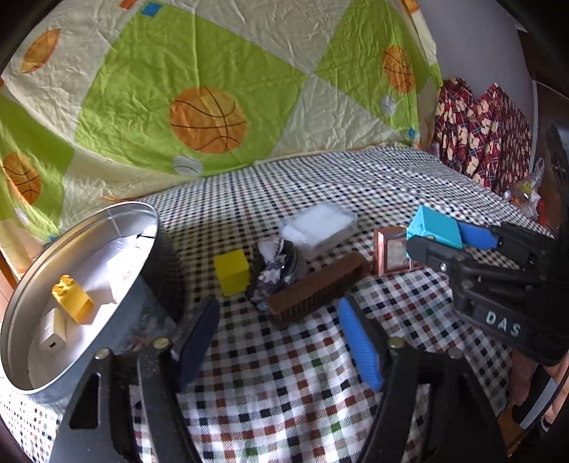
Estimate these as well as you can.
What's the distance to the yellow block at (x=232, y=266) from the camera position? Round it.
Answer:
18 cm
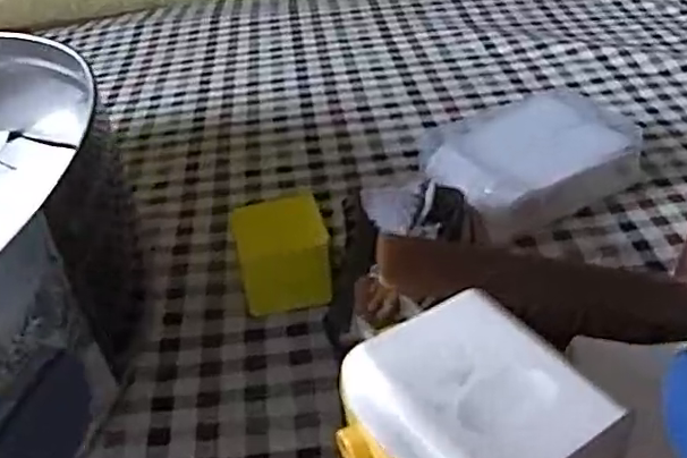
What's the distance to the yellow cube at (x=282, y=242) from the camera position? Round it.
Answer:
21 cm
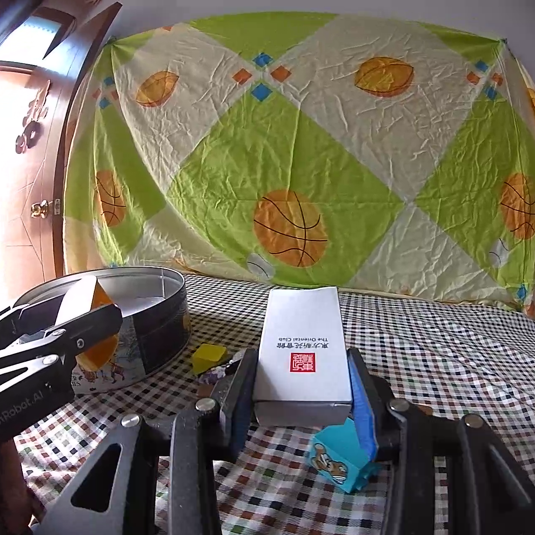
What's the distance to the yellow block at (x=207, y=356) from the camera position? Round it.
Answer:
23 cm
